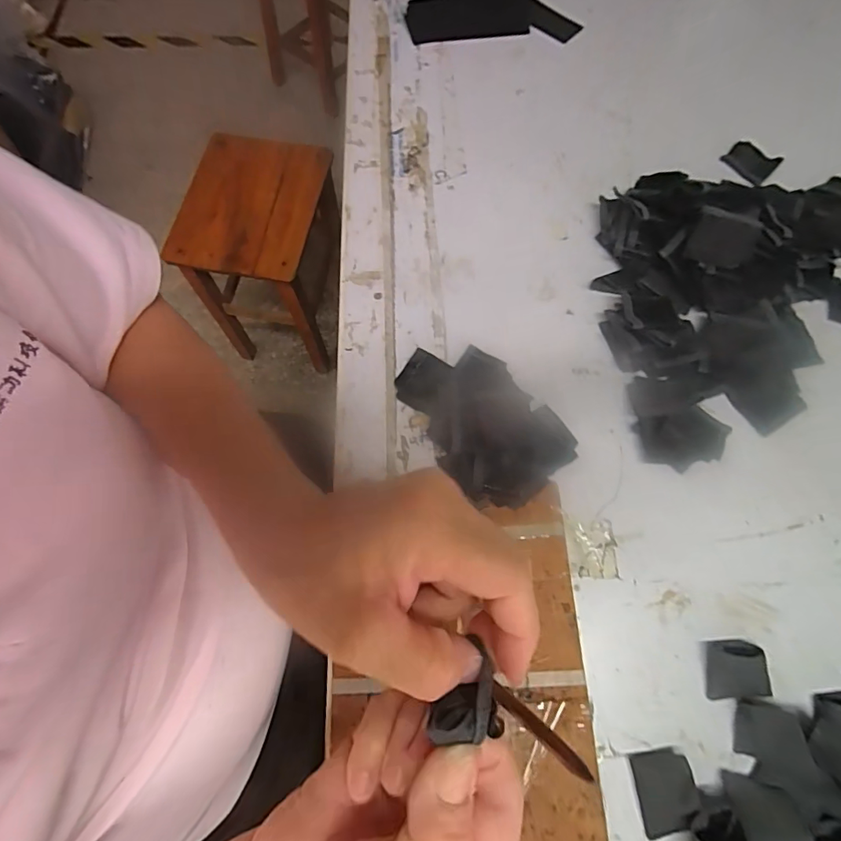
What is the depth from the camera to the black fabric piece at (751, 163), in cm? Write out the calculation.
Edges: (733, 144), (771, 175)
True span across the line of sight ≈ 5.4 cm
Span in the image = √((771 − 733)² + (175 − 144)²) = 49 px
Focal length ≈ 460 px
Distance from the camera = focal length × true span / span in the image = 460 × 5.4 / 49 = 50.7 cm
